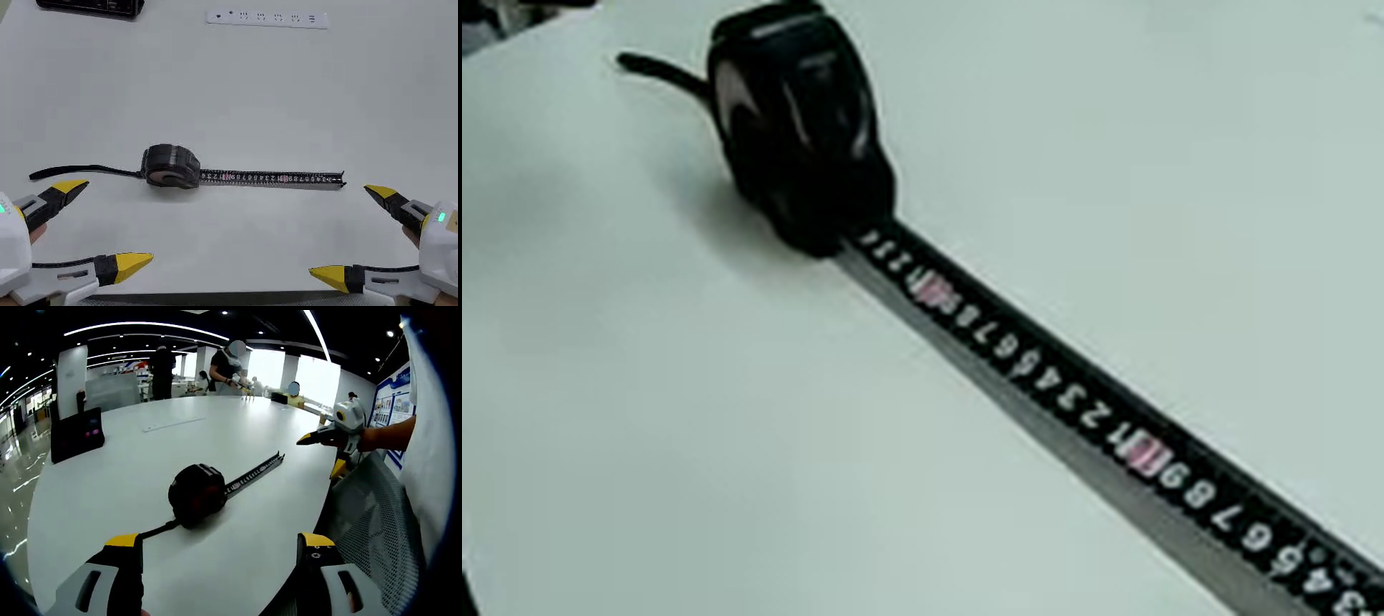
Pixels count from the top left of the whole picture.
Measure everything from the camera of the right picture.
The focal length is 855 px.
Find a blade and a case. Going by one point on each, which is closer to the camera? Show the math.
Blade: at (1140, 448), depth: about 22.8 cm
Case: at (793, 118), depth: about 28.8 cm
Comparison: 22.8 < 28.8
Answer: blade
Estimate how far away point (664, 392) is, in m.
0.259
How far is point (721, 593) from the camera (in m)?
0.201
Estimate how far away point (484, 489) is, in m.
0.223
